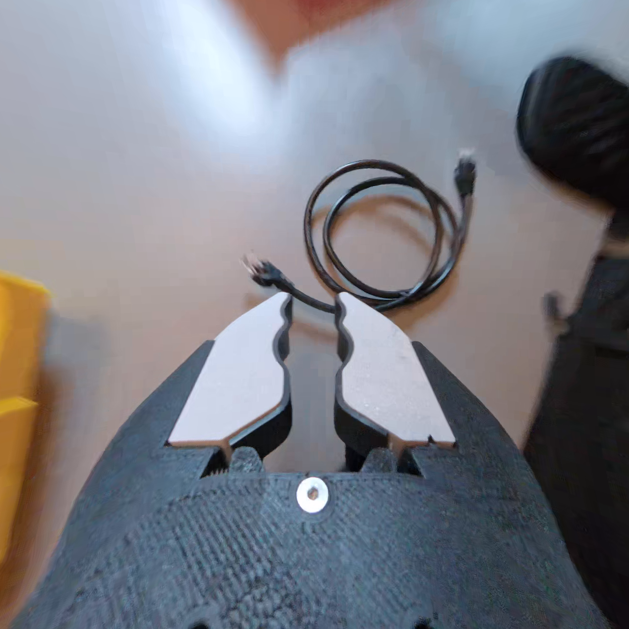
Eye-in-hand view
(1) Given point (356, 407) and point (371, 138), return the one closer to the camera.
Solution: point (356, 407)
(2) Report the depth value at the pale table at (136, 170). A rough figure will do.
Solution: 19 centimetres
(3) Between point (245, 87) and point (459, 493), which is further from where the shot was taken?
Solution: point (245, 87)
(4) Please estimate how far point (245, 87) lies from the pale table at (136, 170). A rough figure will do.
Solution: 11 centimetres
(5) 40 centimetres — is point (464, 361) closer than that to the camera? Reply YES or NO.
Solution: YES
